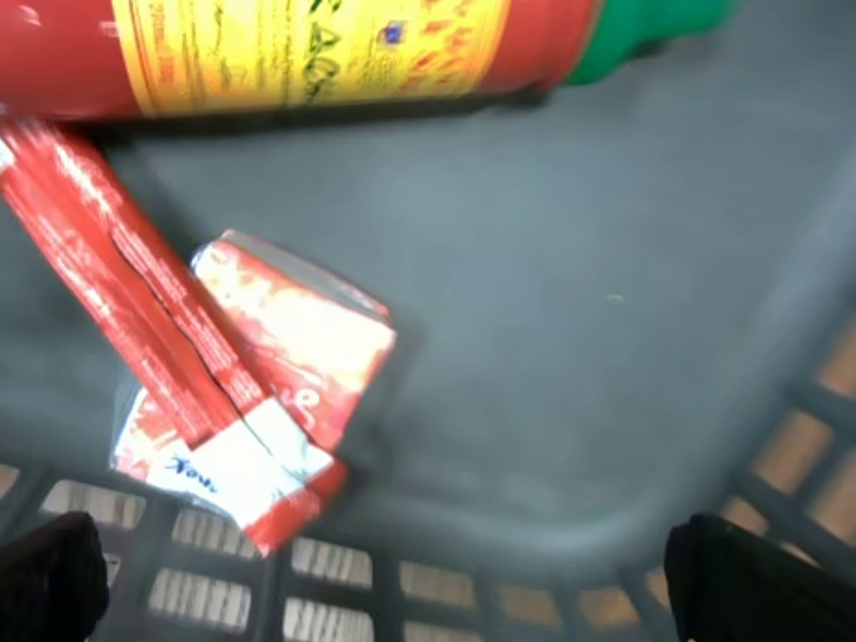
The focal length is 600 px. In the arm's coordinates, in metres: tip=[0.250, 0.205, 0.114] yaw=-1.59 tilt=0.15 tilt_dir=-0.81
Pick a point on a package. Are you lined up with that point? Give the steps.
Package: pixel (312, 325)
Where the gripper would land: (362, 371)
Gap right in the image ≈ -0.013 m
Gap up in the image ≈ 0.013 m
Image right, in the arm's axes = (cos(yaw), sin(yaw)) = (cos(-1.59), sin(-1.59)) = (-0.019, -1.000)
Image up, in the arm's axes = (-sin(yaw), cos(yaw)) = (1.000, -0.019)
Move = gap right × image right + gap up × image up = -0.013 × (-0.019, -1.000) + 0.013 × (1.000, -0.019) = (0.013, 0.013) m
Target = tip + move = (0.250, 0.205) + (0.013, 0.013) = (0.263, 0.218) m
Distance to move = √(0.013² + 0.013²) = 0.018 m
Lined up (within 0.02 m)? 0.018 < 0.02, so yes
